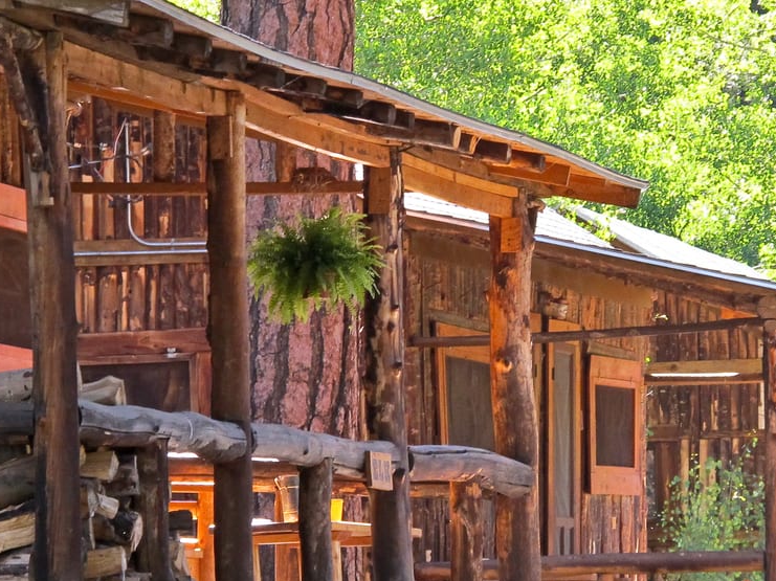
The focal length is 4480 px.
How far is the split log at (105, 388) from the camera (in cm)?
1818.7
